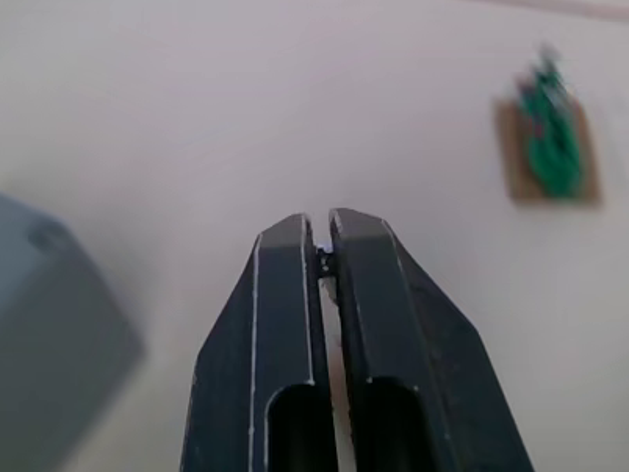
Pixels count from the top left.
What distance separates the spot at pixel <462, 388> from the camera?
roughly 0.066 m
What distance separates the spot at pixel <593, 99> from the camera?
roughly 0.205 m
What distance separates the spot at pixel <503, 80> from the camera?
roughly 0.214 m
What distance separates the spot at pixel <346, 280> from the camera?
roughly 0.078 m
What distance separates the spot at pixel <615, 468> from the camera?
roughly 0.140 m
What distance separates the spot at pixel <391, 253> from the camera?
roughly 0.081 m
